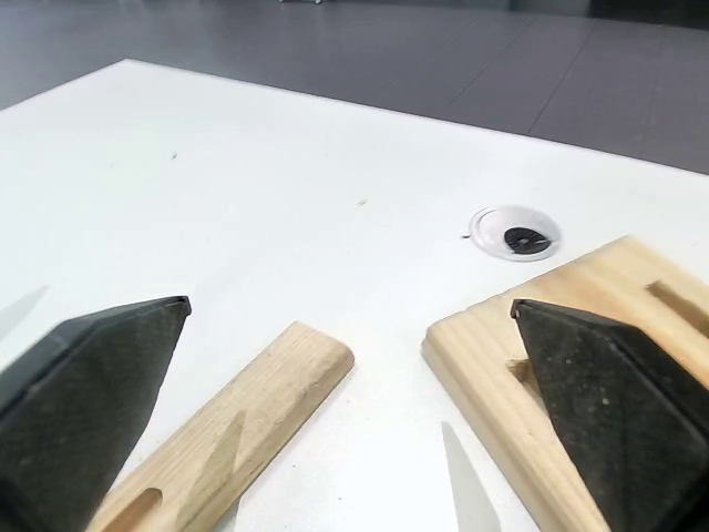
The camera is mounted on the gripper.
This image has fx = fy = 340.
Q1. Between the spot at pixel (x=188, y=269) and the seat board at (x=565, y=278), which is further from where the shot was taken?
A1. spot at pixel (x=188, y=269)

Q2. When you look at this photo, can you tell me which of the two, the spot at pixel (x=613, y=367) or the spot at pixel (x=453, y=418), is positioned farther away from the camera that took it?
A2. spot at pixel (x=453, y=418)

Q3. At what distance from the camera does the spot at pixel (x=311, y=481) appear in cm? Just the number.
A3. 15

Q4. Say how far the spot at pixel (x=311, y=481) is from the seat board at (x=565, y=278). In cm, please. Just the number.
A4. 17

